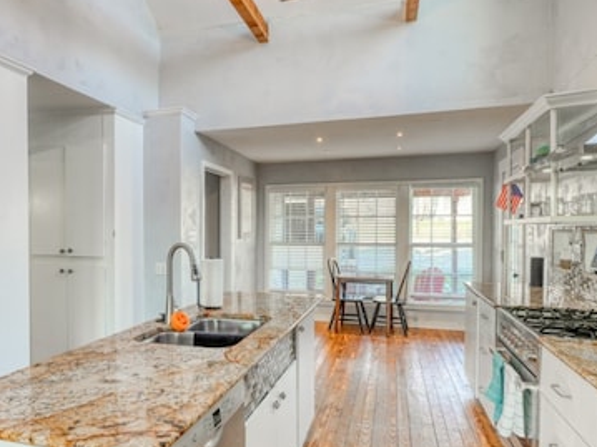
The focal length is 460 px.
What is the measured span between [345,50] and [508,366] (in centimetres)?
307

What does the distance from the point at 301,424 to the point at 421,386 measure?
1.86 meters

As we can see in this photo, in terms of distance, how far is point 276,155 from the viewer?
6531 millimetres

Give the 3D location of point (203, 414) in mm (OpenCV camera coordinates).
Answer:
(-257, 510, 1198)

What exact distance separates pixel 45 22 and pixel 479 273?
593cm

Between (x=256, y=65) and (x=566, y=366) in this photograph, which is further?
(x=256, y=65)

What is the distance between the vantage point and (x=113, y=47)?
3961 mm

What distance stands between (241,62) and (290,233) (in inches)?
127

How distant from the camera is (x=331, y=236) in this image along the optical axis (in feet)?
23.5

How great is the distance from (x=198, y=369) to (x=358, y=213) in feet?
18.9

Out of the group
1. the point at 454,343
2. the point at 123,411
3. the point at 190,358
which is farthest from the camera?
the point at 454,343

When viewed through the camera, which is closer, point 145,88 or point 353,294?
point 145,88

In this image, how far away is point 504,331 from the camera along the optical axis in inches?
116

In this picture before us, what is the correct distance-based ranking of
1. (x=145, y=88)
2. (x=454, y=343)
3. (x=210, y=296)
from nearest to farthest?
1. (x=210, y=296)
2. (x=145, y=88)
3. (x=454, y=343)

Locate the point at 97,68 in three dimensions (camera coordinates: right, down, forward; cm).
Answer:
(-167, -128, 369)

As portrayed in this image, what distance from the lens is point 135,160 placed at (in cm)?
432

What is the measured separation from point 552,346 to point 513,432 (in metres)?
0.72

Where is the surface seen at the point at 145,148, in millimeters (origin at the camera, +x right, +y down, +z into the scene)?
(-1537, -742, 4474)

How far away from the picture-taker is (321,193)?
23.7ft

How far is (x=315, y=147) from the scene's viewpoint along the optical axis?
5.99 meters

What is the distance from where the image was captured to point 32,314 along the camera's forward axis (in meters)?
3.96

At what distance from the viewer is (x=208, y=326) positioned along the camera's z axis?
94.4 inches
